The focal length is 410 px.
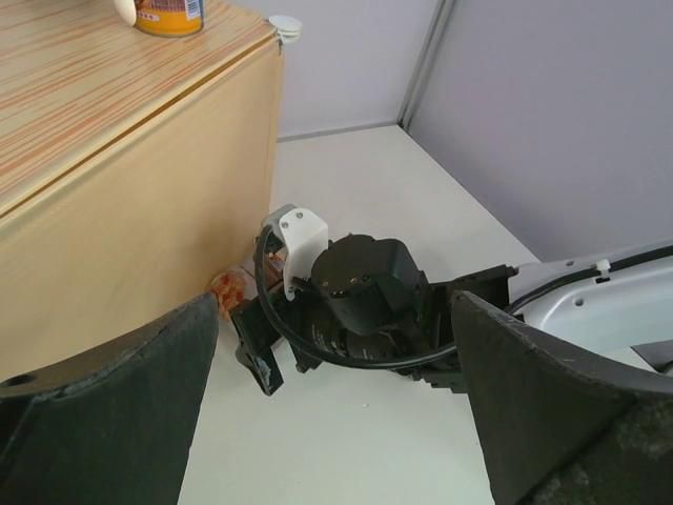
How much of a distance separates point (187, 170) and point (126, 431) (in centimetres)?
29.7

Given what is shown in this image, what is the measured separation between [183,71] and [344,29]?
52.3 centimetres

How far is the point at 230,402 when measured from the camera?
46.4 centimetres

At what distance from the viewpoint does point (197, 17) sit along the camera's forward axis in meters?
0.372

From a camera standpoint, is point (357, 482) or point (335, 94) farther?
point (335, 94)

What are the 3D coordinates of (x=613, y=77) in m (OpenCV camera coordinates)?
(0.421, -0.270, 0.622)

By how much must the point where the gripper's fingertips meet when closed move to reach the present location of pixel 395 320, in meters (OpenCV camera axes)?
(0.043, 0.030, 0.146)

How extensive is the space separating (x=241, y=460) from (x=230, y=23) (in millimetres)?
447

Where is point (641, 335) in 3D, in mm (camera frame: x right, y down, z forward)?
(189, 51, 253)

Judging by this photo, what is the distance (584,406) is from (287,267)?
29.9 cm

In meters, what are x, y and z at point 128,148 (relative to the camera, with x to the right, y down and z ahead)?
(-0.139, -0.069, 0.267)

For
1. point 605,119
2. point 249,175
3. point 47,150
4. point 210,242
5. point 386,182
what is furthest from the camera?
point 386,182

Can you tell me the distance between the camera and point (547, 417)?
8.2cm

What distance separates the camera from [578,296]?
0.844ft

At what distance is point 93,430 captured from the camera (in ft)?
0.242

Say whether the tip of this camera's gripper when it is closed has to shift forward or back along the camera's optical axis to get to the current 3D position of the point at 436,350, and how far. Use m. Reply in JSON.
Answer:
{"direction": "forward", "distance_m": 0.145}

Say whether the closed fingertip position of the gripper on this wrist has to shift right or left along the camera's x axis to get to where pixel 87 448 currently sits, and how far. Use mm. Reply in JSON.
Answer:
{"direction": "left", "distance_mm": 43}

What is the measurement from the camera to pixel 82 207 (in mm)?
247

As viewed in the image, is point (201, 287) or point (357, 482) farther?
point (201, 287)

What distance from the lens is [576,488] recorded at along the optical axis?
76 mm

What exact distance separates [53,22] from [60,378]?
0.394 meters

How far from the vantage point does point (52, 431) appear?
0.063m

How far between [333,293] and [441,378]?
0.342ft

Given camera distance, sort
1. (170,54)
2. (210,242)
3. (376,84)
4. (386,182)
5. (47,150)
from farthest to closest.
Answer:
(376,84) > (386,182) > (210,242) > (170,54) > (47,150)

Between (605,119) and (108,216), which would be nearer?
(108,216)

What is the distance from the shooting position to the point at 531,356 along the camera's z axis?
0.089 metres

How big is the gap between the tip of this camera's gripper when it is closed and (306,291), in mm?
221
